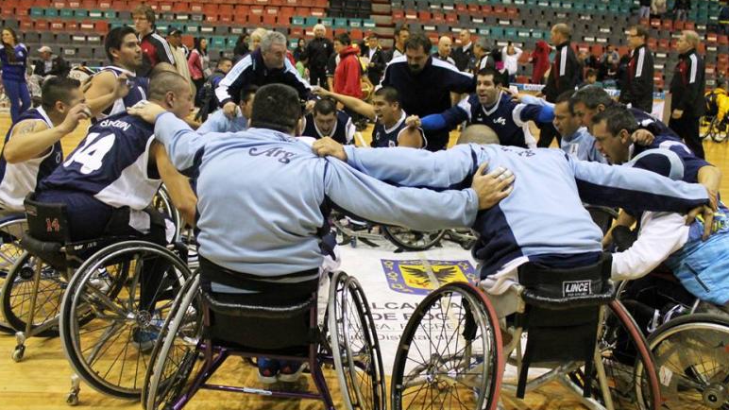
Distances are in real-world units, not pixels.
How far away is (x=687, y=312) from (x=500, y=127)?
2.26 meters

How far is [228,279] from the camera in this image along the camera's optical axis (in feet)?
6.41

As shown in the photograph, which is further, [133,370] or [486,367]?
[133,370]

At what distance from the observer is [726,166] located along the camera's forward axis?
8483 mm

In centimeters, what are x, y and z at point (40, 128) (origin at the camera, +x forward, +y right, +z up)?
(289, -144, 34)

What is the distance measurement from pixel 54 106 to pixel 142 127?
0.62 metres

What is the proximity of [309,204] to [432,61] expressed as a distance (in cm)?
314

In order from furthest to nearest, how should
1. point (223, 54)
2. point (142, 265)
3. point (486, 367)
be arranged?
point (223, 54)
point (142, 265)
point (486, 367)

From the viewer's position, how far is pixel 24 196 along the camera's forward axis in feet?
9.74

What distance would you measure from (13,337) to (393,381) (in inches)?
73.9

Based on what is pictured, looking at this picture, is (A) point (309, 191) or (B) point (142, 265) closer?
(A) point (309, 191)

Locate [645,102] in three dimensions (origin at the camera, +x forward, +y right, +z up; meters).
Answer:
(7.44, 3.21, 1.17)

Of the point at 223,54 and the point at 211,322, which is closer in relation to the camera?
the point at 211,322

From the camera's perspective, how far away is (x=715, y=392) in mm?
2163

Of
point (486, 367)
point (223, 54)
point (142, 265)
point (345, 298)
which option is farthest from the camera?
point (223, 54)

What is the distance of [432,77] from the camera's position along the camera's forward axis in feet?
15.8

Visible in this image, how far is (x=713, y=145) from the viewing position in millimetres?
10886

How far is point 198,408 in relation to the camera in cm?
245

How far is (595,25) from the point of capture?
1871 cm

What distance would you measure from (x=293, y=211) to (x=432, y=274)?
7.29 ft

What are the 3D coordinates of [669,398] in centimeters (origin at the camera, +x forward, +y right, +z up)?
(227, 106, -67)

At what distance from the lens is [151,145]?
2.66 meters

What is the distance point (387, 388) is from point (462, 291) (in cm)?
86
